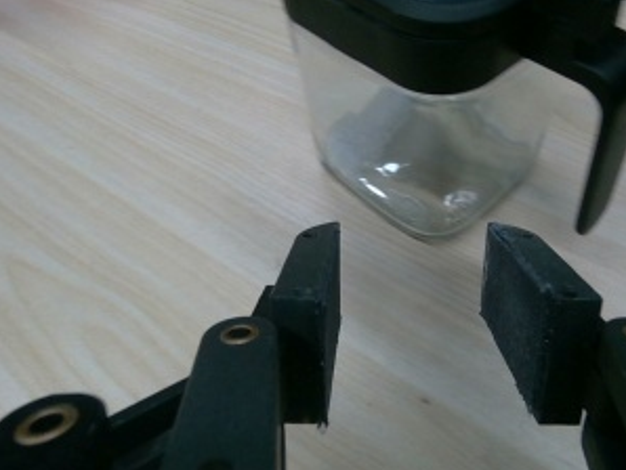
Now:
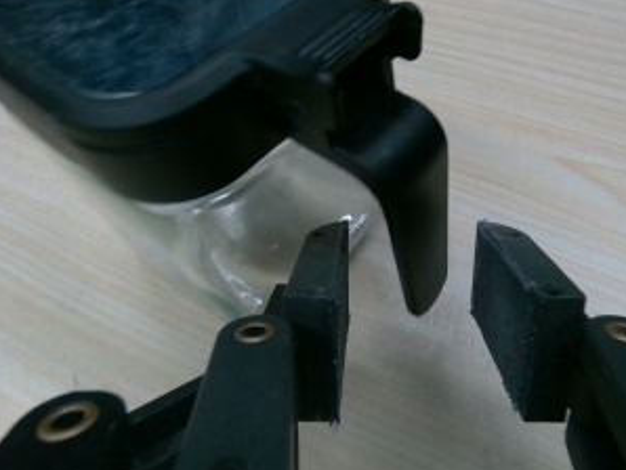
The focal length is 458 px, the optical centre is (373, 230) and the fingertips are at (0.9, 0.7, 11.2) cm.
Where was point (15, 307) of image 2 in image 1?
[229, 204]
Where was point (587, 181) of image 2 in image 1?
out of view
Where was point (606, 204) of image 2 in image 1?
out of view
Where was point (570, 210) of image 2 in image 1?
out of view
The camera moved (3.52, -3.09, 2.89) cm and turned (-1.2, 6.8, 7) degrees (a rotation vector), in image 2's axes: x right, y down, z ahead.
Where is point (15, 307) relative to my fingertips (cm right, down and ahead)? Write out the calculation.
Same point in image 1: (229, 204)
Lens distortion: small
Without the rotation = (229, 204) rotated by (1.2, -6.8, -7) degrees = (164, 215)
Disparity in x = 164 - 15 = 149 px
Pixels from centre = 164 - 373 = -209 px
Depth = (focal length × move right - pixels from centre × move ahead) / disparity = (458 × 3.52 - (-209) × 2.89) / 149 = (1612.16 - (-604.01)) / 149 = 2216.17 / 149 = 14.9 cm
Right of the camera = (x - centre x) × depth / focal length = (15 - 373) × 14.9 / 458 = -11.6 cm
Down from the camera = (y - centre y) × depth / focal length = (307 - 230) × 14.9 / 458 = 2.5 cm
From the fingertips = (right, down, depth) - fingertips = (-11.6, 2.5, 14.9) - (0.9, 0.7, 11.2) = (-12.5, 1.8, 3.7) cm
Between the fingers? no
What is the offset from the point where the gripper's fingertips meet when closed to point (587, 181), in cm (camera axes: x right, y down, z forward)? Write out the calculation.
Same point in image 1: out of view, so can't triangulate
Depth ≈ 16.6 cm
Right of the camera = (x - centre x) × depth / focal length = (587 - 373) × 16.6 / 458 = 7.8 cm
Down from the camera = (y - centre y) × depth / focal length = (181 - 230) × 16.6 / 458 = -1.8 cm
From the fingertips = (right, down, depth) - fingertips = (7.8, -1.8, 16.6) - (0.9, 0.7, 11.2) = (6.9, -2.5, 5.4) cm
Between the fingers? no
